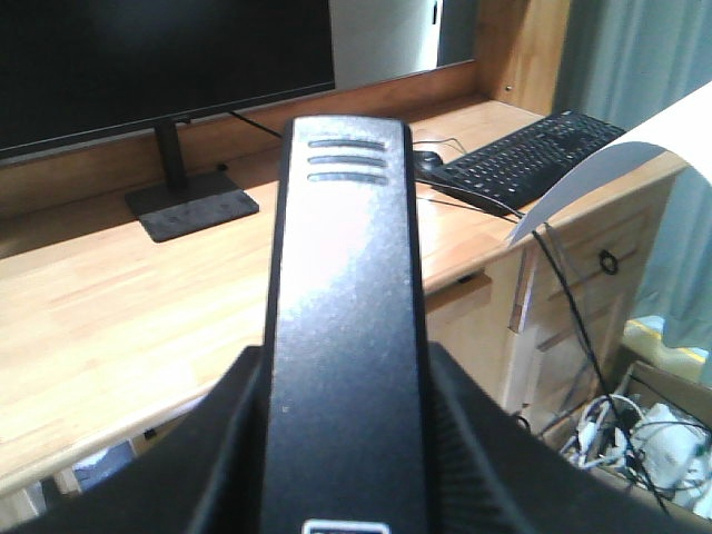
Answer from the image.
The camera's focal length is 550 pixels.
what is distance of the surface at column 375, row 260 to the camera ~11.2 centimeters.
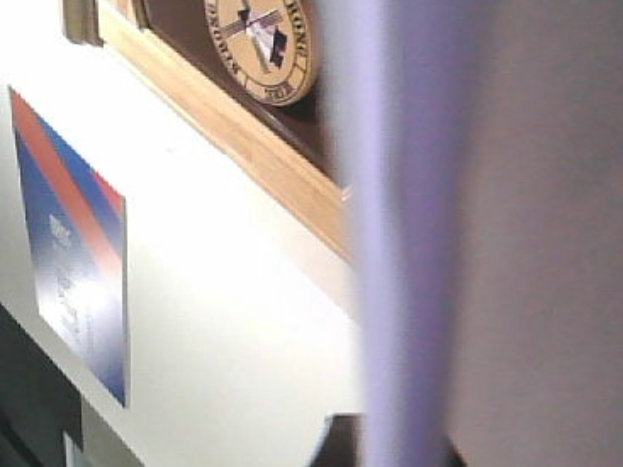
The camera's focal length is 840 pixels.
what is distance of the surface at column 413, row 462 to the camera ~9.9 centimeters.
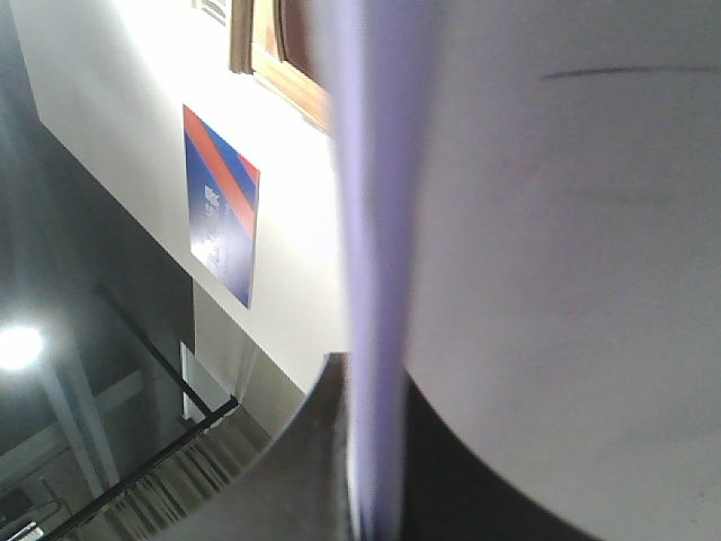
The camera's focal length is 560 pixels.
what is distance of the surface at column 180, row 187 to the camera ~170.7 centimeters.
